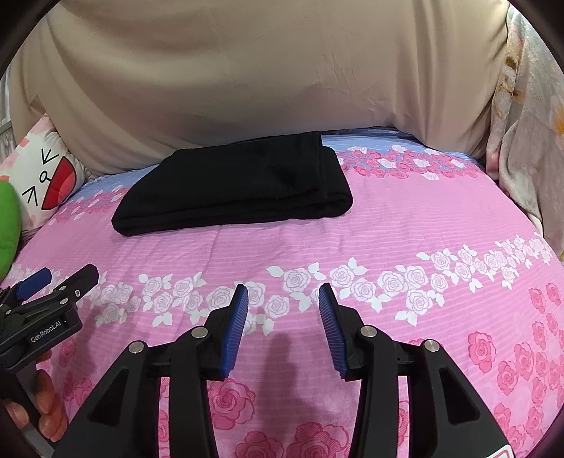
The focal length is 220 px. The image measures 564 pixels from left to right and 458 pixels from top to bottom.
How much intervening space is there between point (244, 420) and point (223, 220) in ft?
0.68

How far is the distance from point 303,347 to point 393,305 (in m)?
0.08

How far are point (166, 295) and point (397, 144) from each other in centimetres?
52.0

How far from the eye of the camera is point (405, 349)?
70mm

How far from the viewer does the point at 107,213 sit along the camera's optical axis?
1.103 feet

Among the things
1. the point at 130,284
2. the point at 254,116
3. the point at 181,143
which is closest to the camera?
the point at 130,284

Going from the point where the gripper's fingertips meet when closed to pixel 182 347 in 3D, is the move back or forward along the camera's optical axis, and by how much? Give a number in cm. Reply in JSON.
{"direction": "back", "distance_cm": 6.2}

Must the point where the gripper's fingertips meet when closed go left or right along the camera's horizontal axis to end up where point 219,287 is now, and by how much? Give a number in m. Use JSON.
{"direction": "left", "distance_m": 0.057}

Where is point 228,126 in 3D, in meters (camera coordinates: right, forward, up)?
(-0.113, 0.400, 0.230)

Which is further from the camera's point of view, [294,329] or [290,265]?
[290,265]

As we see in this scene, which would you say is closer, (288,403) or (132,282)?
(288,403)

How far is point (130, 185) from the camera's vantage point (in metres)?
0.43

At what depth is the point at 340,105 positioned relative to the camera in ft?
1.22

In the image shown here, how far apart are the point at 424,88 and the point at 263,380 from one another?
55.3 cm

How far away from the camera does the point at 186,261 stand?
0.692 ft

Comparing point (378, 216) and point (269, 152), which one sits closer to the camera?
point (378, 216)

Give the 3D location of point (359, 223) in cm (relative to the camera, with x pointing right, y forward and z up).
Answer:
(8.7, 24.0, 1.7)

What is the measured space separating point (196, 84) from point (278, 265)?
1.174 ft

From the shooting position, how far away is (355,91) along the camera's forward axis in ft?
1.12

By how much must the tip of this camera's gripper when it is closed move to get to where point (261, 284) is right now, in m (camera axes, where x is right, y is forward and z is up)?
(-0.020, 0.052, -0.004)

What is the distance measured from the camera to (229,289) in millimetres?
180

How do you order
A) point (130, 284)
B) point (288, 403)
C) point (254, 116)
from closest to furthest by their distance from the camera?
1. point (288, 403)
2. point (130, 284)
3. point (254, 116)

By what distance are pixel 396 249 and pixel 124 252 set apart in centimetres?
32.6

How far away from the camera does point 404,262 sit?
0.19m

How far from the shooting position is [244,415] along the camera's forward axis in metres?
0.10

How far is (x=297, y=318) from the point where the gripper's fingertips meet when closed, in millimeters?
36

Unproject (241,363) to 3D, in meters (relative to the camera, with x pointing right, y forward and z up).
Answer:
(-0.028, 0.130, -0.086)
